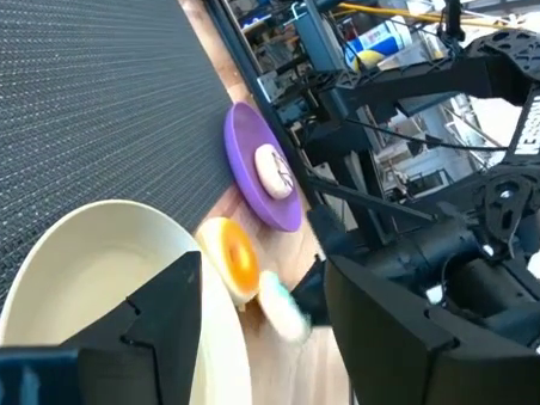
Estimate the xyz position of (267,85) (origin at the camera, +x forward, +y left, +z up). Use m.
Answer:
(0.764, 0.008, 0.230)

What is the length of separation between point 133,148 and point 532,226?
353mm

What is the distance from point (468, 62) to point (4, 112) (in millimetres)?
577

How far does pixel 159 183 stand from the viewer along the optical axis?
1.136 feet

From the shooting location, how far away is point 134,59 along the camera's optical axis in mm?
388

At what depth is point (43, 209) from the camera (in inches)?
8.80

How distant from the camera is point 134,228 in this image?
10.20 inches

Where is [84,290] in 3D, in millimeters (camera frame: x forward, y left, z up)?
(221, 111, -53)

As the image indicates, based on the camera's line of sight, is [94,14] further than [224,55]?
No

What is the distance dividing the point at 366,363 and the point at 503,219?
0.33 metres

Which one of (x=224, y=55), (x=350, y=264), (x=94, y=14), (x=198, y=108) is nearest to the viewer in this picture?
(x=350, y=264)

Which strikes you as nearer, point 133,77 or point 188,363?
point 188,363

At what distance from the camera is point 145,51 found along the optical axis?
0.41 meters

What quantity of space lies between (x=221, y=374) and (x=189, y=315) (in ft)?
0.76

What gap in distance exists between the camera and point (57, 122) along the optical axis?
0.26 metres

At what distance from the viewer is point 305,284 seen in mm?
399

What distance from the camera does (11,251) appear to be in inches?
7.68

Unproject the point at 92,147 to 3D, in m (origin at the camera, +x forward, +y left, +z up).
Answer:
(0.284, 0.136, 0.042)

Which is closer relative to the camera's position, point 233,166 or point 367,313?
point 367,313

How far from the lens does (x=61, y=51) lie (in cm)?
29.0

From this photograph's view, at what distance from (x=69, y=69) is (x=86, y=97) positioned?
0.95 inches

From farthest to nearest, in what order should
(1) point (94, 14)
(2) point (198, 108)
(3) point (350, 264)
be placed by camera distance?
(2) point (198, 108) > (1) point (94, 14) > (3) point (350, 264)

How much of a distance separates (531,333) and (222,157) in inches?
14.09
